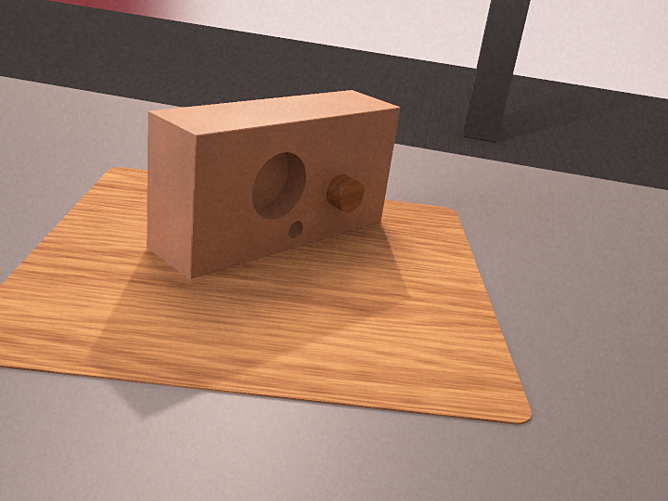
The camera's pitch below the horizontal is 26°.
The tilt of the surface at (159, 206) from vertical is 0°.
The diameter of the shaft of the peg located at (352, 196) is 2 cm.
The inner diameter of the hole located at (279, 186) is 4 cm.
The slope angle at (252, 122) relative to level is 1°.
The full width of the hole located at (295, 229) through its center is 1 cm.
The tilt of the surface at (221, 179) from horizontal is 90°.
